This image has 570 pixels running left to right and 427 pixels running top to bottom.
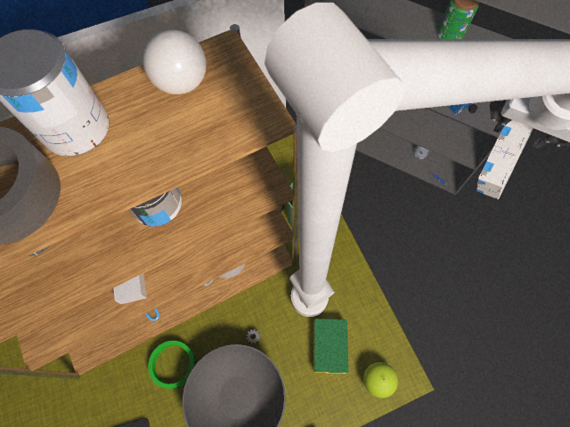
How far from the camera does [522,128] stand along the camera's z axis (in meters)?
0.661

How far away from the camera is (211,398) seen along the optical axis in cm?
87.3

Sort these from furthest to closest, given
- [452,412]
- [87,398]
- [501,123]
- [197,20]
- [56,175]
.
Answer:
[452,412] → [87,398] → [197,20] → [501,123] → [56,175]

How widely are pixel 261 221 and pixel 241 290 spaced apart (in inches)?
8.26

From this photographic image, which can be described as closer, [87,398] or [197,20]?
[197,20]

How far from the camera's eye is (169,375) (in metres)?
0.897

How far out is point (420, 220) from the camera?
6.472 feet

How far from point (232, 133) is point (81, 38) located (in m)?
0.457

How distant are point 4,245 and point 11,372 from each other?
0.358 meters

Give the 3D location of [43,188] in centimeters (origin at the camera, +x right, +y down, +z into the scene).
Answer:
(-23.4, -2.5, 42.1)

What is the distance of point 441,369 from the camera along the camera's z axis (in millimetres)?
1729

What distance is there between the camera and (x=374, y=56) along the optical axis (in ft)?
0.814

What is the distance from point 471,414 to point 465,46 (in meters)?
1.729

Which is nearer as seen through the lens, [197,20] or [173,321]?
[197,20]

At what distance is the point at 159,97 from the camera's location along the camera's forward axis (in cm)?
49.6

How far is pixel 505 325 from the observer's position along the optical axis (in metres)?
1.792

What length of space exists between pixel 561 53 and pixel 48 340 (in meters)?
0.819

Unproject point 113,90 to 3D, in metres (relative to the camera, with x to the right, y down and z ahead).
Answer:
(-0.197, -0.142, 0.501)

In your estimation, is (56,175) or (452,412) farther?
(452,412)

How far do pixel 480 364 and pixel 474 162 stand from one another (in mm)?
817

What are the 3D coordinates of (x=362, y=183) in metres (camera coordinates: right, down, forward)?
(0.366, -0.140, 2.046)

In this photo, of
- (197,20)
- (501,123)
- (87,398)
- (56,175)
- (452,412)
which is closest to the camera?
(56,175)

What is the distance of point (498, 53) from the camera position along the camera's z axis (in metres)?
0.315
